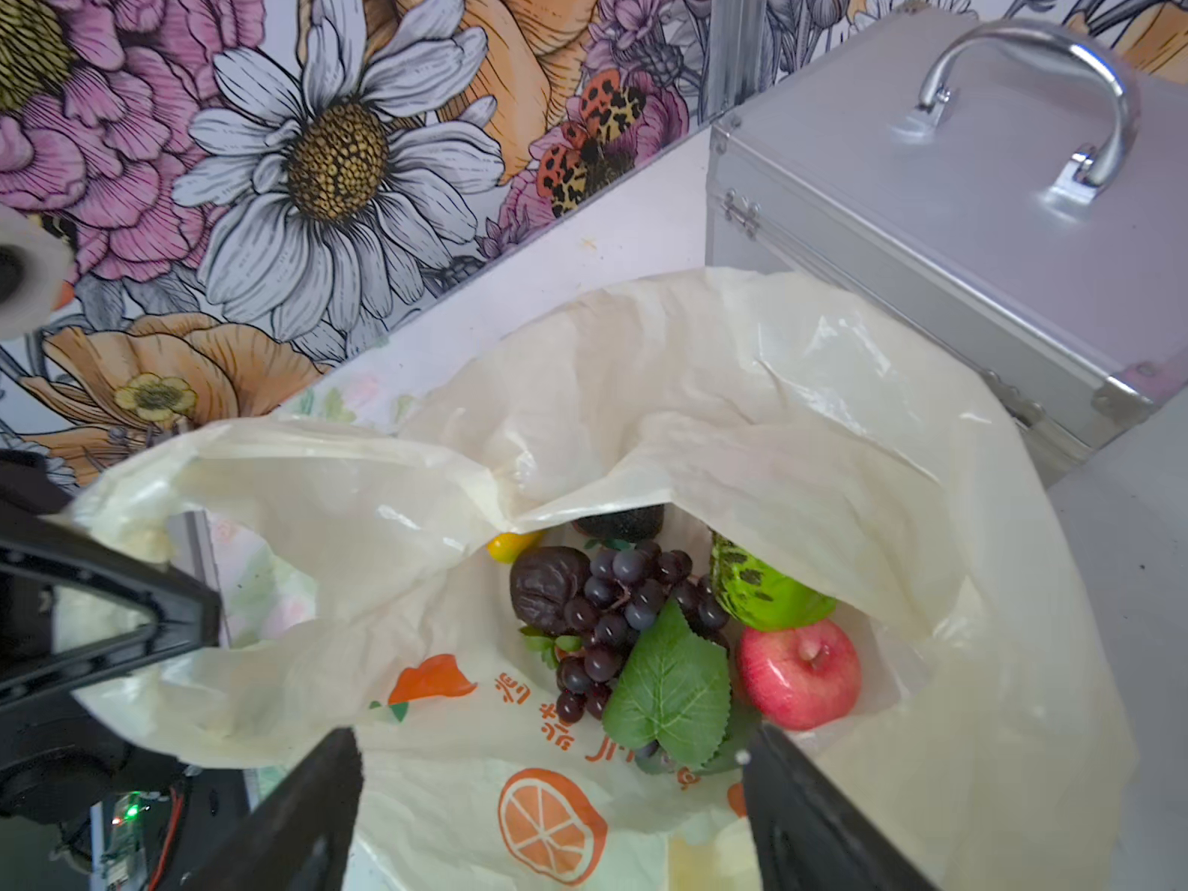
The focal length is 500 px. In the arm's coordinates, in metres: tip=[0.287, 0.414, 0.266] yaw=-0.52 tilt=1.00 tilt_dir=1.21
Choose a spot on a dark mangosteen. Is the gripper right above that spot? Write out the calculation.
Dark mangosteen: pixel (549, 589)
Spot straight below the gripper: (639, 767)
Gap right in the picture ≈ -0.046 m
Gap up in the picture ≈ 0.092 m
Picture right, in the arm's axes = (cos(yaw), sin(yaw)) = (cos(-0.52), sin(-0.52)) = (0.868, -0.497)
Picture up, in the arm's axes = (-sin(yaw), cos(yaw)) = (0.497, 0.868)
Move = gap right × picture right + gap up × picture up = -0.046 × (0.868, -0.497) + 0.092 × (0.497, 0.868) = (0.006, 0.103) m
Goal = tip + move = (0.287, 0.414) + (0.006, 0.103) = (0.293, 0.517) m
Length of the move = √(0.006² + 0.103²) = 0.103 m
Lined up (within 0.02 m)? 0.103 ≥ 0.02, so no
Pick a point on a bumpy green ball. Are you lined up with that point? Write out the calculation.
Bumpy green ball: pixel (766, 592)
Spot straight below the gripper: (639, 767)
Gap right in the picture ≈ 0.073 m
Gap up in the picture ≈ 0.067 m
Picture right, in the arm's axes = (cos(yaw), sin(yaw)) = (cos(-0.52), sin(-0.52)) = (0.868, -0.497)
Picture up, in the arm's axes = (-sin(yaw), cos(yaw)) = (0.497, 0.868)
Move = gap right × picture right + gap up × picture up = 0.073 × (0.868, -0.497) + 0.067 × (0.497, 0.868) = (0.097, 0.022) m
Goal = tip + move = (0.287, 0.414) + (0.097, 0.022) = (0.384, 0.436) m
Length of the move = √(0.097² + 0.022²) = 0.099 m
Lined up (within 0.02 m)? 0.099 ≥ 0.02, so no
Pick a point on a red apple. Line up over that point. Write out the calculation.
Red apple: pixel (800, 671)
Spot straight below the gripper: (639, 767)
Gap right in the picture ≈ 0.089 m
Gap up in the picture ≈ 0.040 m
Picture right, in the arm's axes = (cos(yaw), sin(yaw)) = (cos(-0.52), sin(-0.52)) = (0.868, -0.497)
Picture up, in the arm's axes = (-sin(yaw), cos(yaw)) = (0.497, 0.868)
Move = gap right × picture right + gap up × picture up = 0.089 × (0.868, -0.497) + 0.040 × (0.497, 0.868) = (0.097, -0.010) m
Goal = tip + move = (0.287, 0.414) + (0.097, -0.010) = (0.384, 0.404) m
Length of the move = √(0.097² + (-0.010)²) = 0.098 m
Lined up before moving (within 0.02 m)? 0.098 ≥ 0.02, so no
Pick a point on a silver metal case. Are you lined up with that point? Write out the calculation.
Silver metal case: pixel (938, 225)
Spot straight below the gripper: (639, 767)
Gap right in the picture ≈ 0.174 m
Gap up in the picture ≈ 0.210 m
Picture right, in the arm's axes = (cos(yaw), sin(yaw)) = (cos(-0.52), sin(-0.52)) = (0.868, -0.497)
Picture up, in the arm's axes = (-sin(yaw), cos(yaw)) = (0.497, 0.868)
Move = gap right × picture right + gap up × picture up = 0.174 × (0.868, -0.497) + 0.210 × (0.497, 0.868) = (0.255, 0.096) m
Goal = tip + move = (0.287, 0.414) + (0.255, 0.096) = (0.542, 0.510) m
Length of the move = √(0.255² + 0.096²) = 0.272 m
Lined up (within 0.02 m)? 0.272 ≥ 0.02, so no
